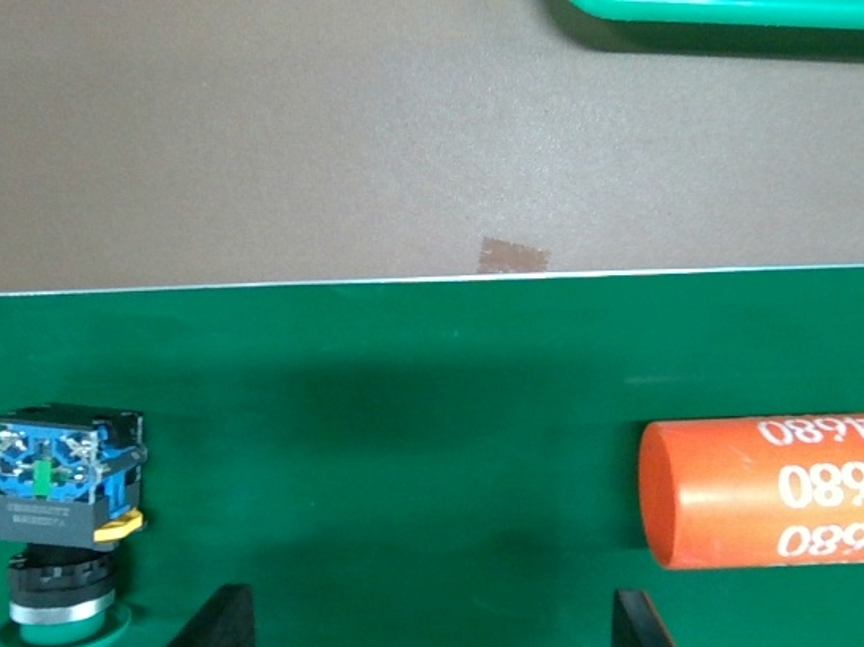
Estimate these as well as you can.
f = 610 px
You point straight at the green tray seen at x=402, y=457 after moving 1.5 centimeters to the left and 2.9 centimeters up.
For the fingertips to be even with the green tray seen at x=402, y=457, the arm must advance 4.7 centimeters.
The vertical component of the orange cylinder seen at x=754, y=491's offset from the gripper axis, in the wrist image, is 2.6 centimeters up.
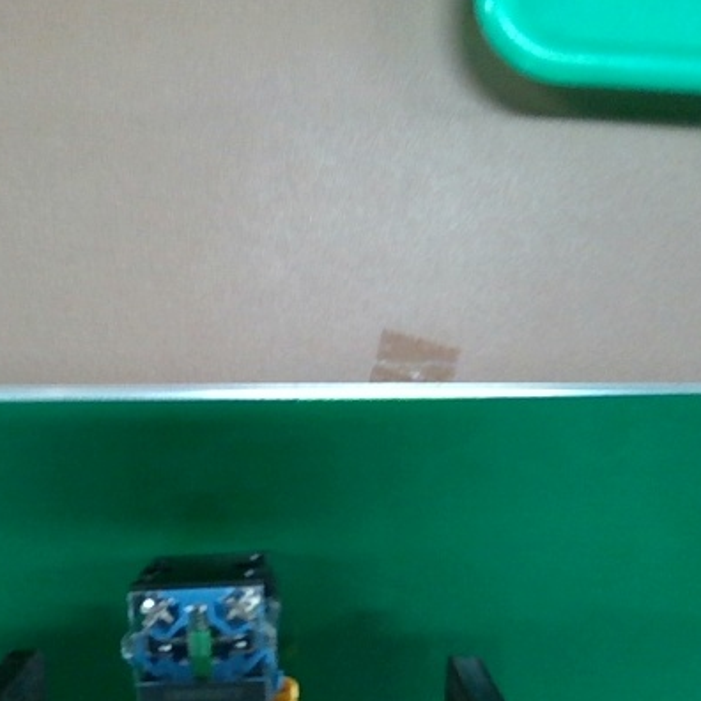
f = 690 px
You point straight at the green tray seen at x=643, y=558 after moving 10.5 centimeters to the right and 2.1 centimeters up.
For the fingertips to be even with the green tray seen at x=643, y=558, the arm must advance 2.3 centimeters.
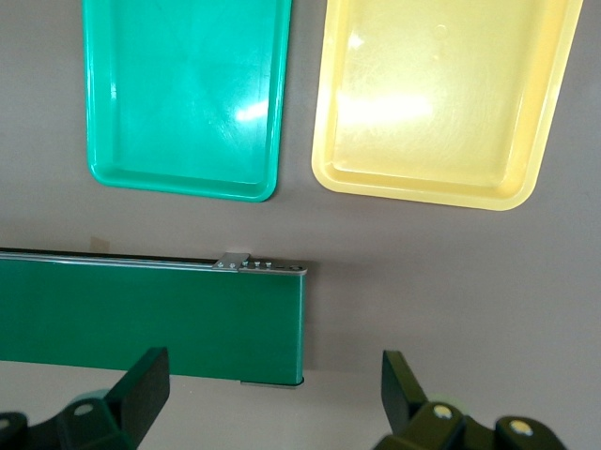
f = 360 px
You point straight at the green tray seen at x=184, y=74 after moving 13.7 centimeters to the left and 21.8 centimeters up.
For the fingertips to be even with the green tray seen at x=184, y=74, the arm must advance 32.6 centimeters.
